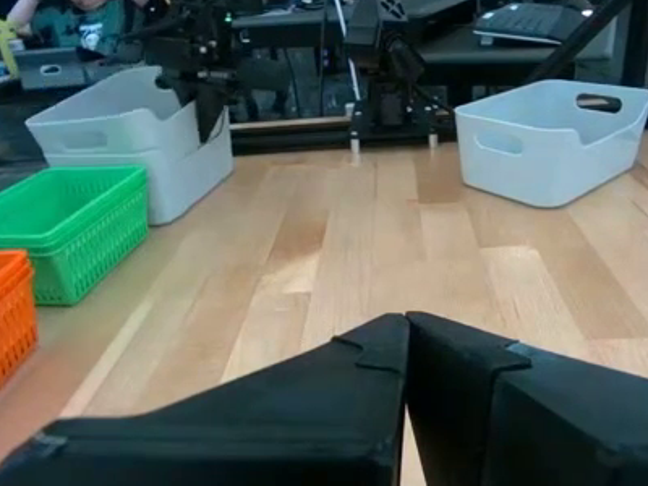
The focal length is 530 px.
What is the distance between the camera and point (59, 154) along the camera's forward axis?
0.56m

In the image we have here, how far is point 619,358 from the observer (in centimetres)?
30.9

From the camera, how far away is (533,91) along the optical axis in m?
0.61

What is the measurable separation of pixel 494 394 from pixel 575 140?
0.45m

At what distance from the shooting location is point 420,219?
514 millimetres

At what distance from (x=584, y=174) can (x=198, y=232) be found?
0.39 m

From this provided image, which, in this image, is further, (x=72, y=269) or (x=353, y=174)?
(x=353, y=174)

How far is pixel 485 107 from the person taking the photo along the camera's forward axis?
0.58m

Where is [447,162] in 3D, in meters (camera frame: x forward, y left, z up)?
(0.644, -0.155, 0.100)

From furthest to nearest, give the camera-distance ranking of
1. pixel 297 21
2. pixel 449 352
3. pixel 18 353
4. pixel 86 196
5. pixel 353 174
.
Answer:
pixel 297 21
pixel 353 174
pixel 86 196
pixel 18 353
pixel 449 352

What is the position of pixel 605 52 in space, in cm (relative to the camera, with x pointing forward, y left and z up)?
(75.7, -42.3, 28.6)

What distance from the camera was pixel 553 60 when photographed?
2.131 feet

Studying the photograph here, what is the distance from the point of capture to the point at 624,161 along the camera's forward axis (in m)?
0.53

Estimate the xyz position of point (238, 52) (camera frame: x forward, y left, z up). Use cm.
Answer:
(56.6, 9.0, 20.3)

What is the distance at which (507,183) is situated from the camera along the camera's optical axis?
51.7 centimetres

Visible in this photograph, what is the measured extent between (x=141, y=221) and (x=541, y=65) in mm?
521

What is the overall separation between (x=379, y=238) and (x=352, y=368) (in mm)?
429

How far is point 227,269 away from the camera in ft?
1.55

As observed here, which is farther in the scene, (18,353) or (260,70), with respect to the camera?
(260,70)

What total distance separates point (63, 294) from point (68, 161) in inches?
7.15

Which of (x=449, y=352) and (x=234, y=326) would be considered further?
(x=234, y=326)

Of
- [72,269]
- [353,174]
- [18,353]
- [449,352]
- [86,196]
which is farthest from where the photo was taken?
[353,174]

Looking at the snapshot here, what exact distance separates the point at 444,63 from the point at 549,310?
500 mm
